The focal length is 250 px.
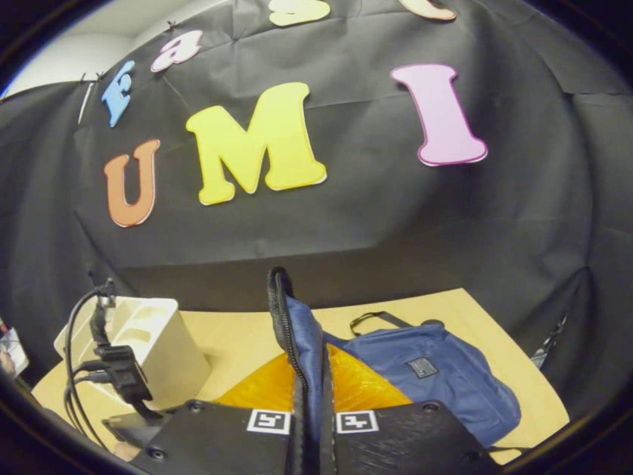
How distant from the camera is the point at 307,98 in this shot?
19.26 inches

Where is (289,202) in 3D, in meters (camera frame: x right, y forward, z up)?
(-0.064, 0.562, 0.094)

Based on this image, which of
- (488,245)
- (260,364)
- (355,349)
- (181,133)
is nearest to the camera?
(355,349)

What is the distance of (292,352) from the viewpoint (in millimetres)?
113

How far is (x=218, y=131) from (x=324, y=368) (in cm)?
64.5

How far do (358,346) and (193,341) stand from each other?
300 millimetres

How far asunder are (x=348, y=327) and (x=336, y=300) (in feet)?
0.360

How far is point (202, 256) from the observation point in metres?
0.627

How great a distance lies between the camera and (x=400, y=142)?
47.2 centimetres

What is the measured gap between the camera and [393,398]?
7.6cm

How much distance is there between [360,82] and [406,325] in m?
0.655

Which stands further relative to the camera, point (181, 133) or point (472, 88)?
point (181, 133)

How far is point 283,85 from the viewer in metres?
0.488

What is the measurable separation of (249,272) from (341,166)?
0.381 metres

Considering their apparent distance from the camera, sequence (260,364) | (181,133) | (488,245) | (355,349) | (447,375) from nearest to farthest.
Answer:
(447,375), (355,349), (260,364), (488,245), (181,133)

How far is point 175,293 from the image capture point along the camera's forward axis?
0.672 meters

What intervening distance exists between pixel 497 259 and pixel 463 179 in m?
0.263

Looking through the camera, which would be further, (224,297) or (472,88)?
(224,297)

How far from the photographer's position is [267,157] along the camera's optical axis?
546 mm

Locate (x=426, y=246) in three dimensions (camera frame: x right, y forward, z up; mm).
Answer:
(268, 545, -25)

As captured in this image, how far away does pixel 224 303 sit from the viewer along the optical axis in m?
0.660

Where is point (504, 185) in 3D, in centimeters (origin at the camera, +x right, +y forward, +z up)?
(45.5, 44.2, 14.5)

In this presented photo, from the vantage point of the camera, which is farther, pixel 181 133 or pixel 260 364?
pixel 181 133
